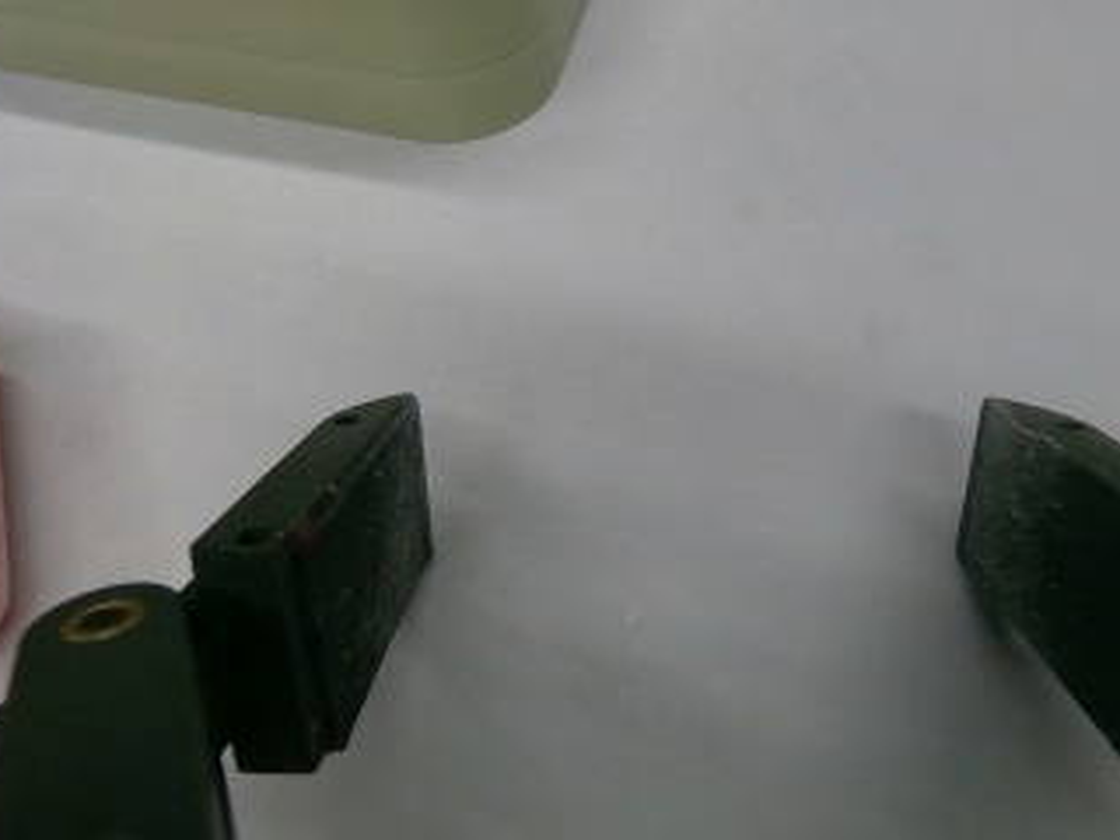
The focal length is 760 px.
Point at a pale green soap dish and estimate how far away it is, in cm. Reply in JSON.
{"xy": [404, 68], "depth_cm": 12.6}
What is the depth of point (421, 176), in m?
0.135
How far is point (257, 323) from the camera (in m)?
0.120
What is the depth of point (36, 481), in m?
0.107
